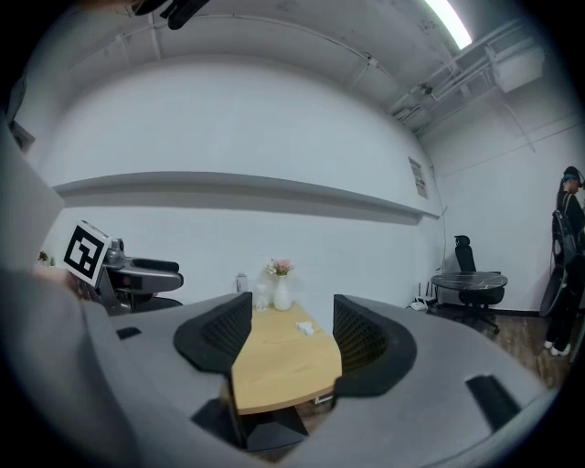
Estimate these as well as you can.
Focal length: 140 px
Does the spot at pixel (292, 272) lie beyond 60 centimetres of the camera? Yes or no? Yes
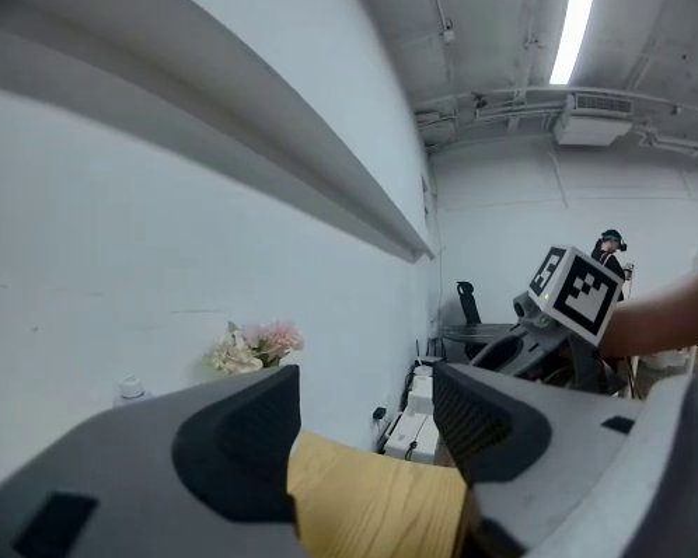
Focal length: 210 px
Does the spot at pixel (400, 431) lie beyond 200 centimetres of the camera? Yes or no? No
